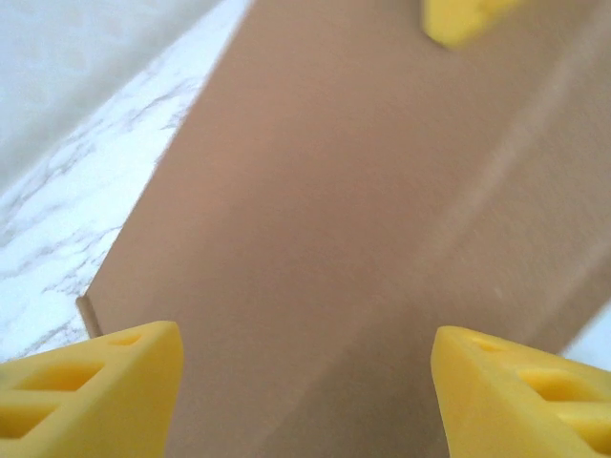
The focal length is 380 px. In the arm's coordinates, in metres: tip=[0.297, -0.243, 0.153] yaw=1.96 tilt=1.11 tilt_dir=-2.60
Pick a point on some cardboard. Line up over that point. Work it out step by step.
Cardboard: pixel (325, 190)
Spot straight below the gripper: (348, 383)
Error right in the picture ≈ -0.002 m
Error up in the picture ≈ 0.071 m
Picture right, in the arm's axes = (cos(yaw), sin(yaw)) = (cos(1.96), sin(1.96)) = (-0.379, 0.925)
Picture up, in the arm's axes = (-sin(yaw), cos(yaw)) = (-0.925, -0.379)
Move = error right * picture right + error up * picture up = -0.002 * (-0.379, 0.925) + 0.071 * (-0.925, -0.379) = (-0.065, -0.029) m
New position = tip + move = (0.297, -0.243) + (-0.065, -0.029) = (0.232, -0.272) m
Length of the move = sqrt((-0.065)^2 + (-0.029)^2) = 0.071 m
Lined up to begin with (within 0.02 m)? 0.071 >= 0.02, so no
